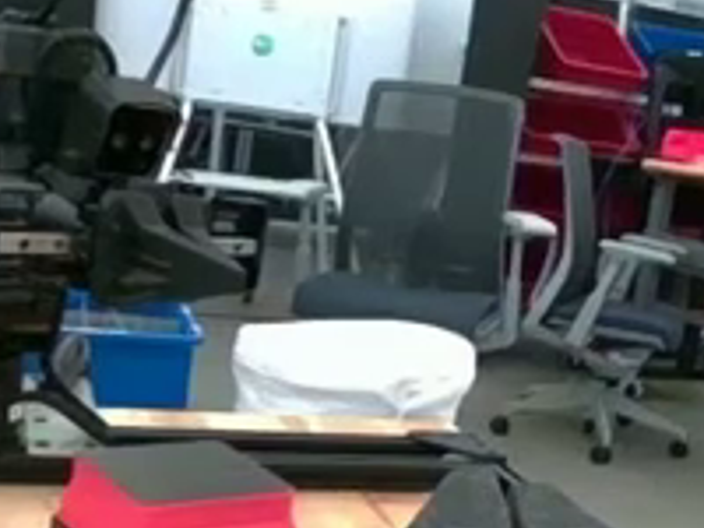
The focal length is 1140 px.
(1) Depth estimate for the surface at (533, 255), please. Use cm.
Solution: 375.4cm
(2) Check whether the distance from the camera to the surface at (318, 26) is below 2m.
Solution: No
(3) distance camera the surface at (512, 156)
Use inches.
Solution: 121.8in
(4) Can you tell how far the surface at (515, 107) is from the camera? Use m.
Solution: 3.116m
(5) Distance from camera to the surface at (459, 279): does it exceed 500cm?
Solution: No
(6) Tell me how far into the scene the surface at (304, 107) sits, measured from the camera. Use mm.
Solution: 4562mm
